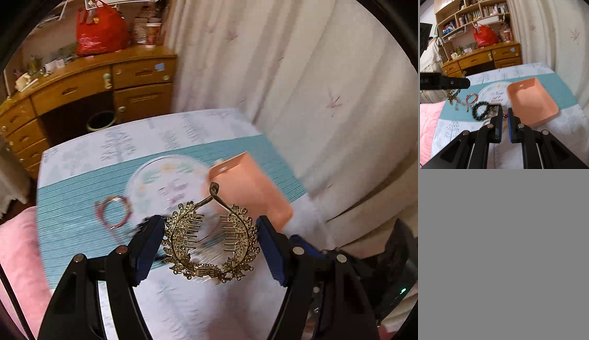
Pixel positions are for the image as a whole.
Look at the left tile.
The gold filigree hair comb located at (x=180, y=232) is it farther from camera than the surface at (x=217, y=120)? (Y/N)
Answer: N.
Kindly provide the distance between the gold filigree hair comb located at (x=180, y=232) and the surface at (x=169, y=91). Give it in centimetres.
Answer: Somewhere around 94 cm.
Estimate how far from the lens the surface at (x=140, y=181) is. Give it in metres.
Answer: The depth is 0.31 m.
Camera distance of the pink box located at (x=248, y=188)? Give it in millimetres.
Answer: The pink box located at (x=248, y=188) sits about 363 mm away.
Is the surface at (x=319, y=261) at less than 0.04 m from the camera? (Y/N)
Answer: N.
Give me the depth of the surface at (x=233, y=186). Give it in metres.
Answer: I'd estimate 0.35 m.
